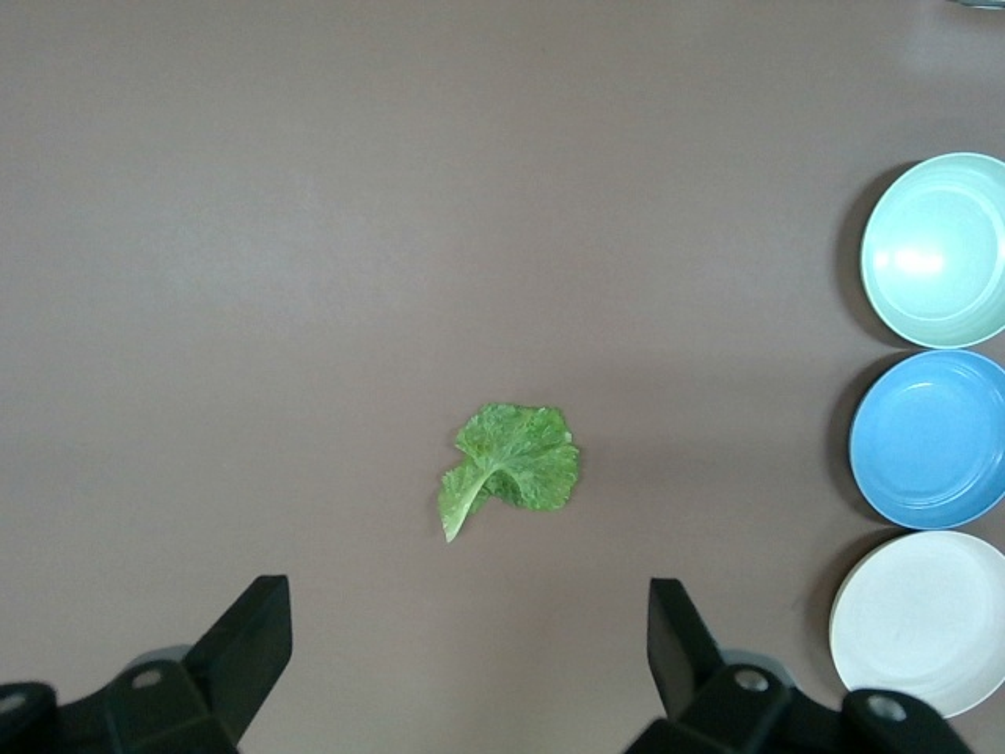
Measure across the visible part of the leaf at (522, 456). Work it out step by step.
True size ≈ 14.0 cm
Edge pixels: (444, 480), (570, 442)
Size in pixels = √((570 − 444)² + (480 − 442)²) = 132 px
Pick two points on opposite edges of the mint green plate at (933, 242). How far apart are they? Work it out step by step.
True size ≈ 19.3 cm
Edge pixels: (932, 157), (932, 347)
Size in pixels = 347 − 157 = 190 px
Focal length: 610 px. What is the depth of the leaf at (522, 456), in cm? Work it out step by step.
Distance = focal length × true size ÷ size in pixels = 610 × 14.0 ÷ 132 = 64.7 cm
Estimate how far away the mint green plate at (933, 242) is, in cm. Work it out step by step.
Distance = focal length × true size ÷ size in pixels = 610 × 19.3 ÷ 190 = 62.0 cm
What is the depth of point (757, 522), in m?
0.68
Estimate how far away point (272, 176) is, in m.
0.60
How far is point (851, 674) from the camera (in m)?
0.69
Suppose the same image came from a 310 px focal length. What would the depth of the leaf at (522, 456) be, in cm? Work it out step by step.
Distance = focal length × true size ÷ size in pixels = 310 × 14.0 ÷ 132 = 32.9 cm
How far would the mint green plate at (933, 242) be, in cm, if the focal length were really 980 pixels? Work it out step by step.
Distance = focal length × true size ÷ size in pixels = 980 × 19.3 ÷ 190 = 99.5 cm
